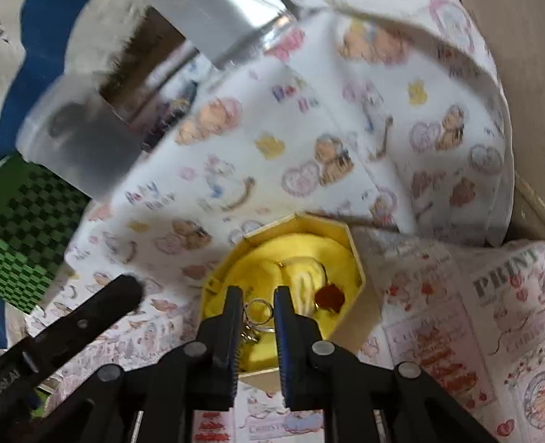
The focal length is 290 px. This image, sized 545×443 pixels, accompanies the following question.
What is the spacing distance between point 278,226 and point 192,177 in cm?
7.7

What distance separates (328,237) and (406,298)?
7.1cm

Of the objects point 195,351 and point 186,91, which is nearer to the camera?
point 195,351

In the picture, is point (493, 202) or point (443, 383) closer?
point (443, 383)

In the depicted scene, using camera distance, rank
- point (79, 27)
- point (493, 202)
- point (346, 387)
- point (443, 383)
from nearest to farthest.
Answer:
point (346, 387)
point (443, 383)
point (79, 27)
point (493, 202)

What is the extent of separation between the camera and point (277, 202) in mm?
203

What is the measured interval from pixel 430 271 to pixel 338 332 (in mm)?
76

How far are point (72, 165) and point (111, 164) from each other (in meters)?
0.036

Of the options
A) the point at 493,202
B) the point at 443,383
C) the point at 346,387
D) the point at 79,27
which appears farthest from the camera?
the point at 493,202

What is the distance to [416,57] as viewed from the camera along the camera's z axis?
134 millimetres

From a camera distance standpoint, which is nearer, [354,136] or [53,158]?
[354,136]

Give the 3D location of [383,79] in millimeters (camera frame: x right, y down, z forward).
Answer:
(67, -84, 144)

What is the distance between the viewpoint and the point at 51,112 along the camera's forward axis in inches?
6.21

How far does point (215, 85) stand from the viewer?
0.163 metres

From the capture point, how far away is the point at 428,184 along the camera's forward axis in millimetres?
203

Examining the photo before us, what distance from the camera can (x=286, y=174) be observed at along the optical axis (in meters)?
0.187

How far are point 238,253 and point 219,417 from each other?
0.137 meters

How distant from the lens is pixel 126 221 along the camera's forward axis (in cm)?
21.1

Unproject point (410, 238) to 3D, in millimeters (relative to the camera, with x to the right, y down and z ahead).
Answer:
(100, 12, 187)

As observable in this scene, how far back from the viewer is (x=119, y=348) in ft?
1.101

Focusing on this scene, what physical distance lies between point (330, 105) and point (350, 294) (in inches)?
4.18

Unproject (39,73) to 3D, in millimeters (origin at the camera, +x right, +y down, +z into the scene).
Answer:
(-248, -161, 195)

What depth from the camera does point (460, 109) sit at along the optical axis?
0.522ft
